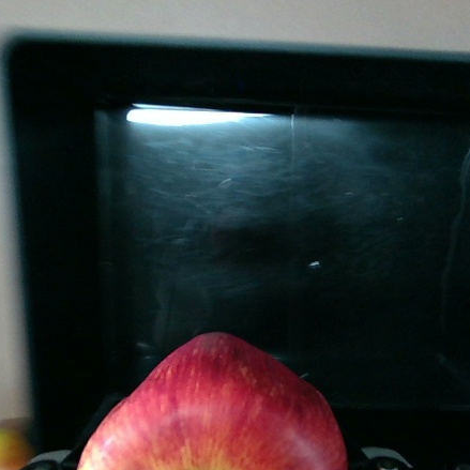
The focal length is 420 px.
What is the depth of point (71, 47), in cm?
17.9
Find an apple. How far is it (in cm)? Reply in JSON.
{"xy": [212, 427], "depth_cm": 9.2}
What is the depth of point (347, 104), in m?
0.265
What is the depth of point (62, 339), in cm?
24.2
